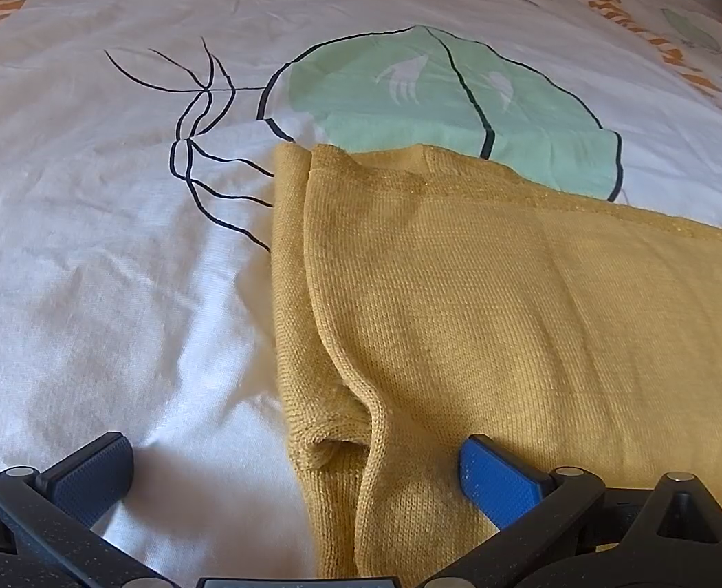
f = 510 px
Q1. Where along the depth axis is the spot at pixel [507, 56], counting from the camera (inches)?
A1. 15.5 in.

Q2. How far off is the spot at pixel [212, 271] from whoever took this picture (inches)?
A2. 6.8 in.

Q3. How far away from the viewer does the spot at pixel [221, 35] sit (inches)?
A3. 13.2 in.

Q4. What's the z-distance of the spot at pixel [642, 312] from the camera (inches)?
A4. 7.8 in.

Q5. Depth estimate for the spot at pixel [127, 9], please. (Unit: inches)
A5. 13.9 in.

